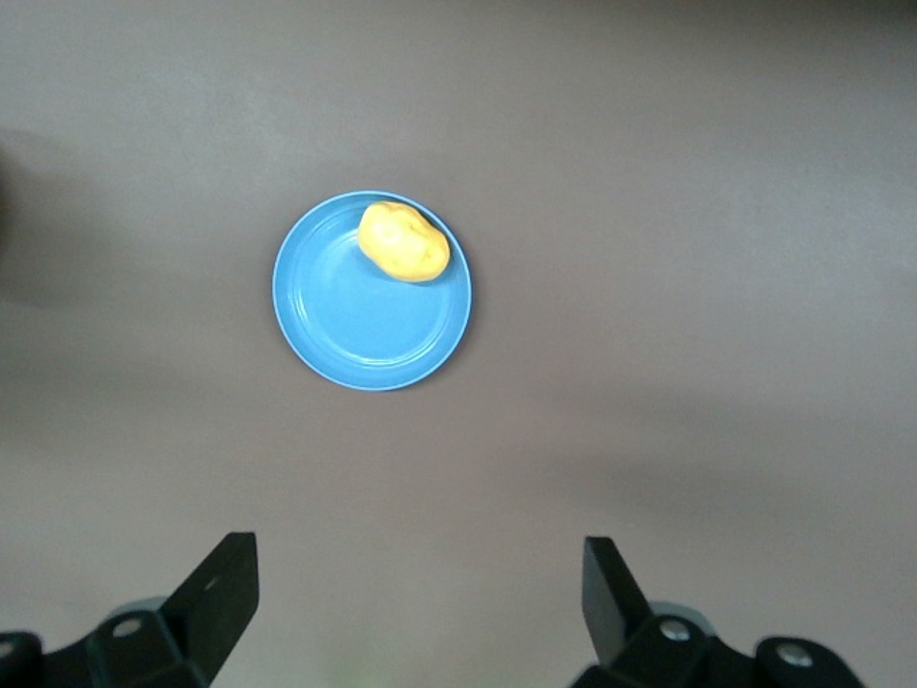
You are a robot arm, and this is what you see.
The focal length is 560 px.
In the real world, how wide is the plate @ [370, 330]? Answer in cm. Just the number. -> 20.0
